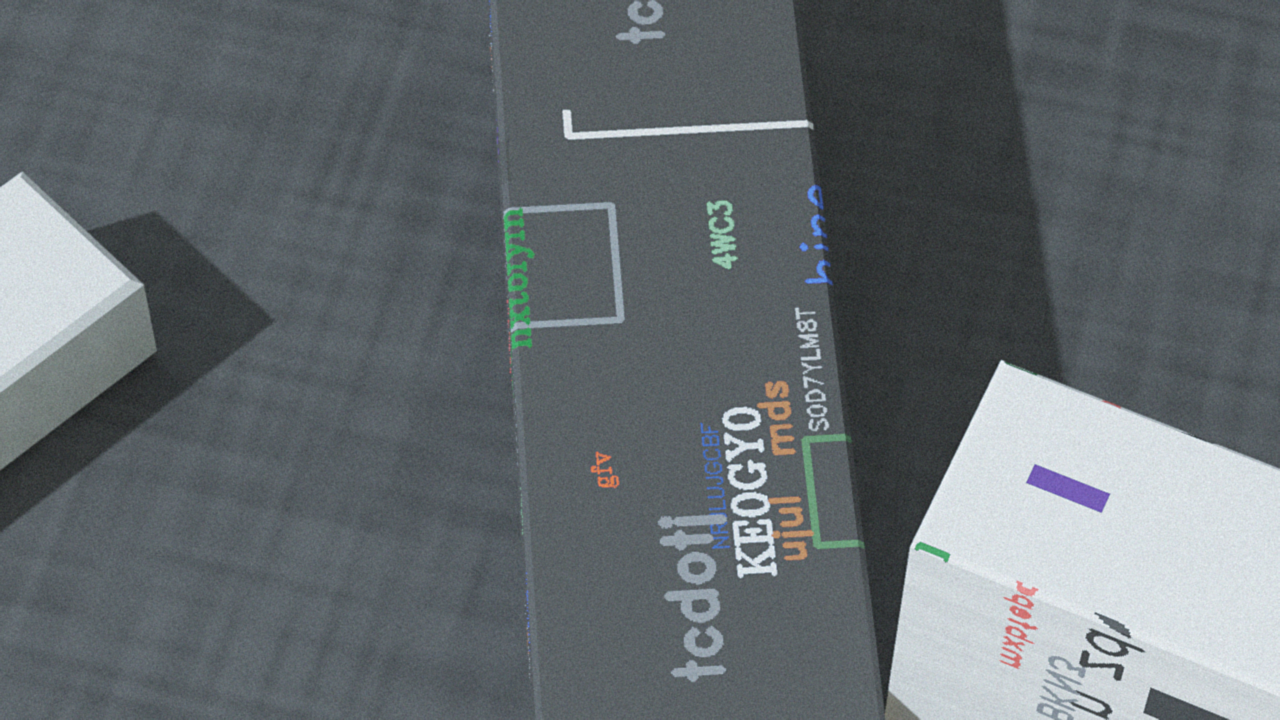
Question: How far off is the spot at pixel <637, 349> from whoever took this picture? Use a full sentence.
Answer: The range from the camera to the spot at pixel <637, 349> is 44.7 cm.

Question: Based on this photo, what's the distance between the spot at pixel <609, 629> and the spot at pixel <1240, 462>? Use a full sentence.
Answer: The actual distance between the spot at pixel <609, 629> and the spot at pixel <1240, 462> is close to 8.0 cm.

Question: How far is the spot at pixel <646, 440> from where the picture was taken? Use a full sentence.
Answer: The camera is separated from the spot at pixel <646, 440> by 44.0 cm.

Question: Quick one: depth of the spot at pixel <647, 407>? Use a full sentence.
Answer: In camera coordinates, the spot at pixel <647, 407> has a depth of 44.3 cm.

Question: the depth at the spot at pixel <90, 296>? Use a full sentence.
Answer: The estimated depth of the spot at pixel <90, 296> from the camera is 47.1 cm.

